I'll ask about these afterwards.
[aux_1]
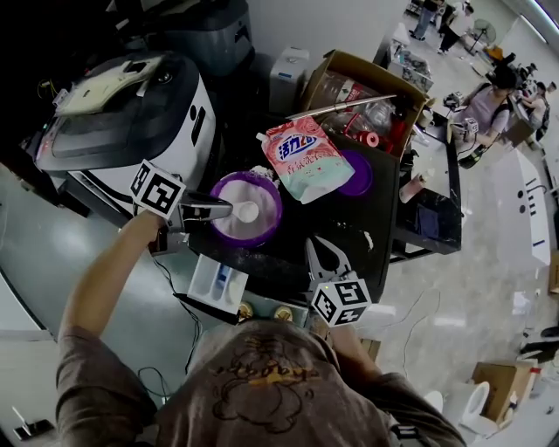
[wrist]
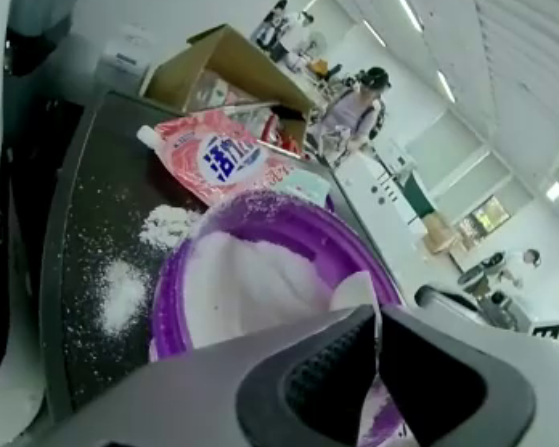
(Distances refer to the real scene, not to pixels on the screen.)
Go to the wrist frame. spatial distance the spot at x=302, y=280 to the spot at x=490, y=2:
2.975 m
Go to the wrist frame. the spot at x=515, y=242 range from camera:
3.228 m
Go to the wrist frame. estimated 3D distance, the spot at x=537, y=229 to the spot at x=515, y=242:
0.536 m
